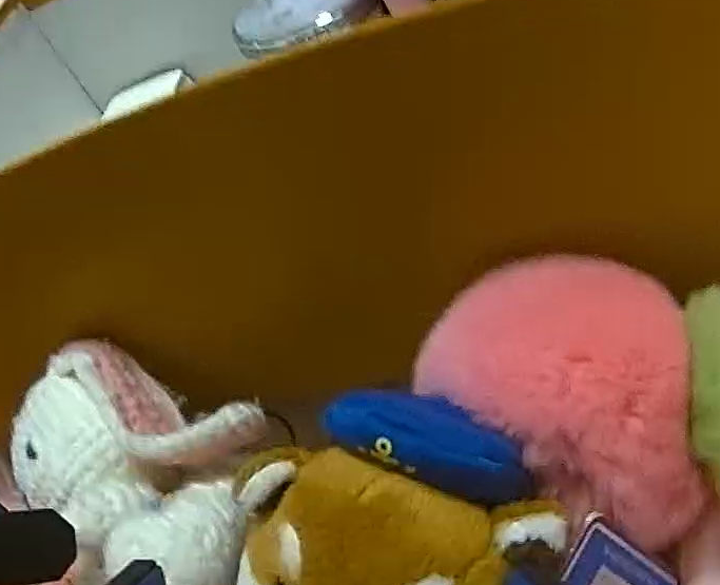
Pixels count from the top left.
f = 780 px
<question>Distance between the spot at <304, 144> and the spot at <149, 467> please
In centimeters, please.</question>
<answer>9.9 cm</answer>
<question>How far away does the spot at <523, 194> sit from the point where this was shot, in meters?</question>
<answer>0.188 m</answer>
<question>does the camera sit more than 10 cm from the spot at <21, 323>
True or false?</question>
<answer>true</answer>
